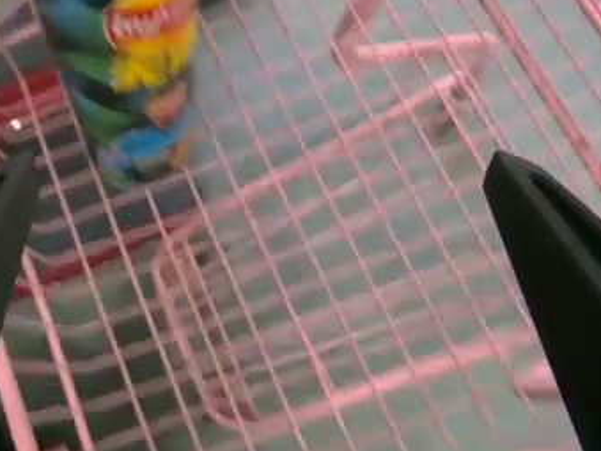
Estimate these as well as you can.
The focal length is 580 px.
From where the picture was taken, the can at <114, 32> is about 0.19 m away.
From where the picture was taken, point <385, 276> is about 0.94 m away.
From where the picture was taken, point <70, 295> is about 0.88 m away.
